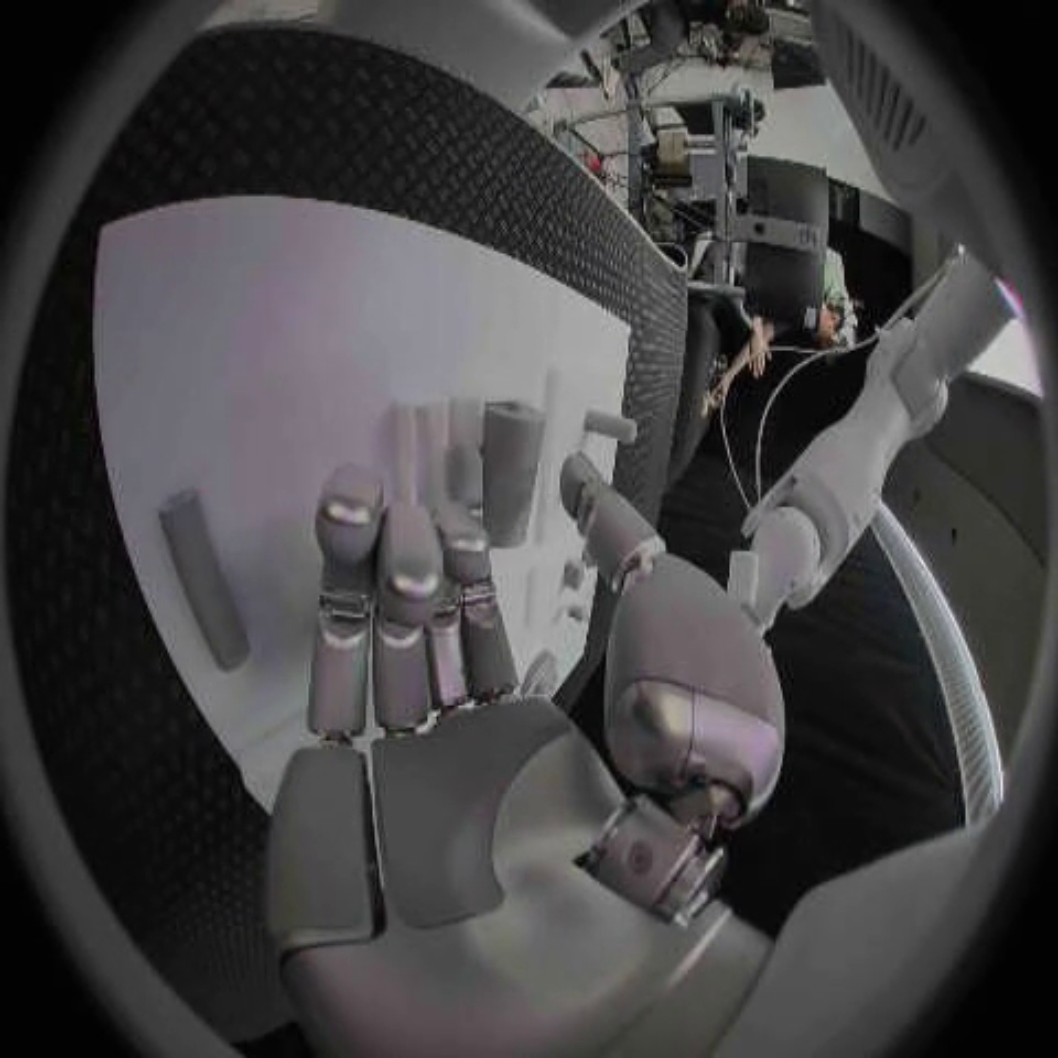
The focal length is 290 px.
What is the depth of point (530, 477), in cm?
14.9
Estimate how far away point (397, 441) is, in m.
0.119
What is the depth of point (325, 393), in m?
0.090
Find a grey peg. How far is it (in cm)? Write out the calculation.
Position in the image: (508, 470)
Opposite edges: (484, 473), (536, 477)
Span in the image = √((536 - 484)² + (477 - 473)²) = 52 px
Real span ≈ 2.7 cm
Depth = focal length × real span / span in the image = 290 × 2.7 / 52 = 15.1 cm
